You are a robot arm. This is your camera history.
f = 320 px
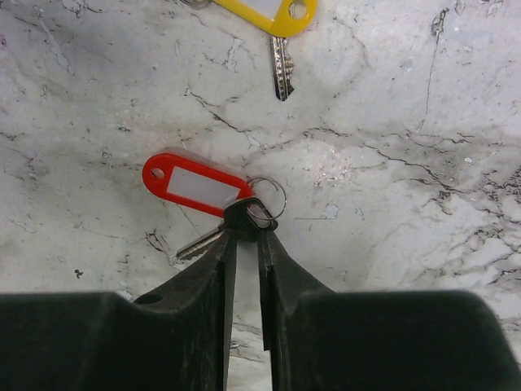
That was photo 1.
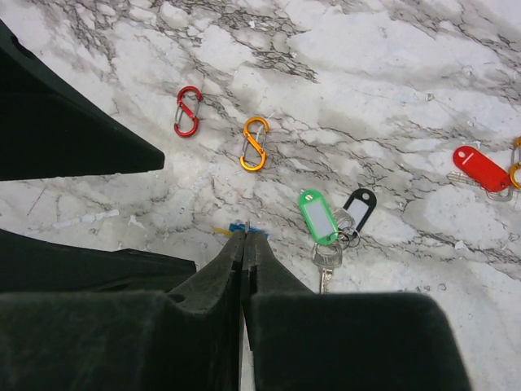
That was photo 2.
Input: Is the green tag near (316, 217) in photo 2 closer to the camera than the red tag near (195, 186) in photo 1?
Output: no
